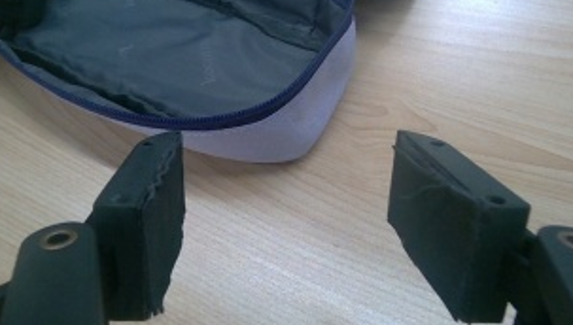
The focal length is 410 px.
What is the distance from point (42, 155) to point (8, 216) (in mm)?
35

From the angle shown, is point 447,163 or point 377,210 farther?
point 377,210

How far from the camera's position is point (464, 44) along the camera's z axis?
9.87 inches

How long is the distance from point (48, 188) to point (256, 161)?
10.6 cm

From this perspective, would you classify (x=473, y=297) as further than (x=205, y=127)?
No

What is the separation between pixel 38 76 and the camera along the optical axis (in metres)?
0.207

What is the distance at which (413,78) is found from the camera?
0.778ft

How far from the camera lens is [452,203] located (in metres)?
0.080

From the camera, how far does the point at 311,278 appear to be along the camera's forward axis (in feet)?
0.584

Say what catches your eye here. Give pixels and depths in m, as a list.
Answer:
- pouch (203, 44): 0.239 m

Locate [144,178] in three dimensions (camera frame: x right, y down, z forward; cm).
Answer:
(-2.7, 0.3, 7.7)

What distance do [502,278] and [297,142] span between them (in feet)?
0.419

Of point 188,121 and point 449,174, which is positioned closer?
point 449,174

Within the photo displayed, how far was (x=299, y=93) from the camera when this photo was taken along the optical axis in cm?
18.0

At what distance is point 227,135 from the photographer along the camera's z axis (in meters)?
0.177

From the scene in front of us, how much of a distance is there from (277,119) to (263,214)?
0.045m

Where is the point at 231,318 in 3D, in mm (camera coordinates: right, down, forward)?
(-23, 63, 169)

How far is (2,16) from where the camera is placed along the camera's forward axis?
22.9 cm
